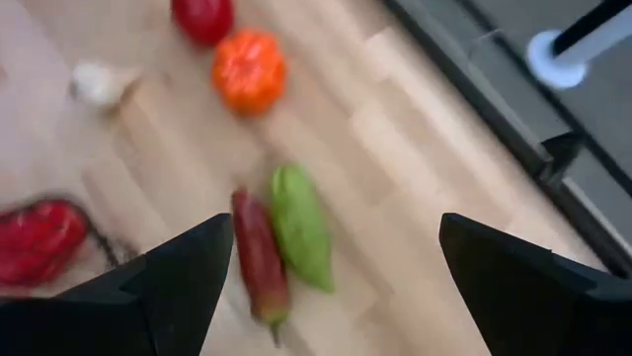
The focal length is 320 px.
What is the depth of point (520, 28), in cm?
156.1
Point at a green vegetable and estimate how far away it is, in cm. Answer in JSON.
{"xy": [301, 232], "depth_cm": 28.7}
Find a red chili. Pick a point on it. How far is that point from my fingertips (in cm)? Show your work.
Where the fingertips would meet: at (344, 229), depth ≈ 10.9 cm
Red chili: at (259, 259), depth ≈ 28.8 cm
Forward = object depth − fingertip depth = 28.8 − 10.9 = 17.9 cm
Right of the fingertips ≈ -5.9 cm
Down from the fingertips ≈ 5.7 cm
Straight-line distance = √(forward² + right² + down²) = √(17.9² + (-5.9)² + 5.7²) = 19.7 cm
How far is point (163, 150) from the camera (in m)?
0.334
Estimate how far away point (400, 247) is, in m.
0.340
